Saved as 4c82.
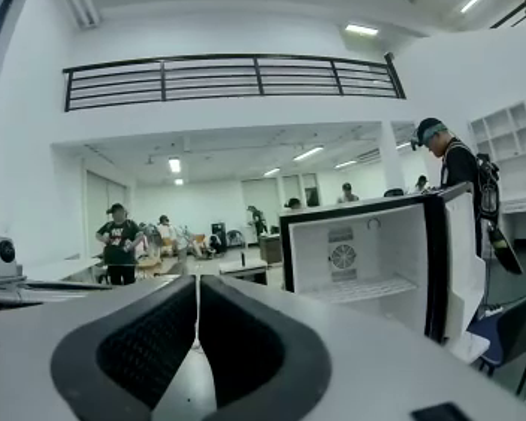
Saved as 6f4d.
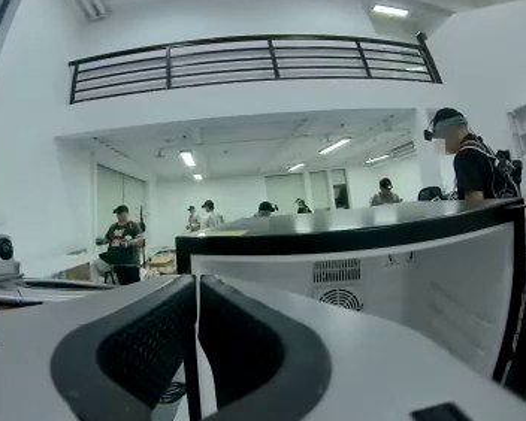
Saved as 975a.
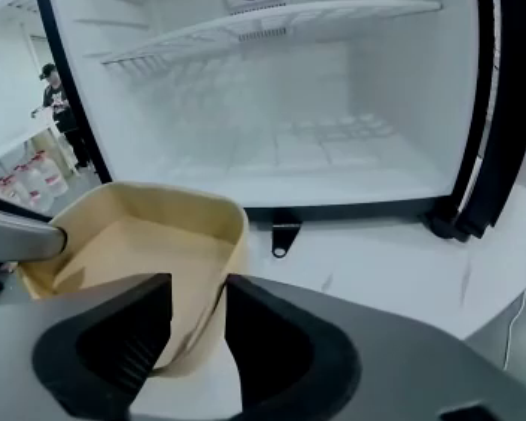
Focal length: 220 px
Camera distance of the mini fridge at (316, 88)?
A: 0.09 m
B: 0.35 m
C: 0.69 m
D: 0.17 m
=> B
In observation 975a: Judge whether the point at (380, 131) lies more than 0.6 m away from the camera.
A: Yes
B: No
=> B
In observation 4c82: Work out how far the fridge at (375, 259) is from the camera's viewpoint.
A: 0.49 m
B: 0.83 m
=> B
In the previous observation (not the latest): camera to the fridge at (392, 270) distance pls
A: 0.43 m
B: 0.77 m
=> A
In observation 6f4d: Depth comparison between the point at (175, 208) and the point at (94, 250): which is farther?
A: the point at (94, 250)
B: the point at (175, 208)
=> B
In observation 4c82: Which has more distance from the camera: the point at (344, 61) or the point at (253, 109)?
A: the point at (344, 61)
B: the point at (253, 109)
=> A
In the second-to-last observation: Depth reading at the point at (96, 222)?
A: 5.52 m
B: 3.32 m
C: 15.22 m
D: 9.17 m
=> B
